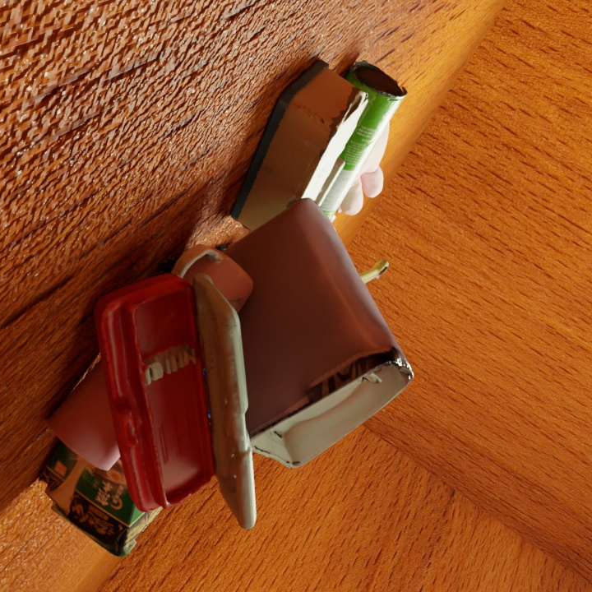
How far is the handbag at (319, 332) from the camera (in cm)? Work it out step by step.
Edges: (239, 240), (346, 435)
Real size parallel to the image plane: about 19.7 cm
Size in pixels = sqrt((346 - 239)^2 + (435 - 240)^2) = 222 px
Focal length: about 750 px
Depth = focal length * real size / size in pixels = 750 * 19.7 / 222 = 66.6 cm
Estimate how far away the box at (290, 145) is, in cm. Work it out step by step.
Edges: (326, 63), (250, 230)
Real size parallel to the image plane: about 17.3 cm
Size in pixels = sqrt((326 - 250)^2 + (230 - 63)^2) = 183 px
Depth = focal length * real size / size in pixels = 750 * 17.3 / 183 = 70.9 cm
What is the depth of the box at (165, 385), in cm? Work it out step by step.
Edges: (203, 274), (242, 528)
Real size parallel to the image plane: about 19.3 cm
Size in pixels = sqrt((242 - 203)^2 + (528 - 274)^2) = 257 px
Depth = focal length * real size / size in pixels = 750 * 19.3 / 257 = 56.3 cm
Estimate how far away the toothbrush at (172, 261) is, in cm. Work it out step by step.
Edges: (157, 268), (227, 244)
Real size parallel to the image plane: about 7.0 cm
Size in pixels = sqrt((227 - 157)^2 + (268 - 244)^2) = 74 px
Depth = focal length * real size / size in pixels = 750 * 7.0 / 74 = 70.9 cm
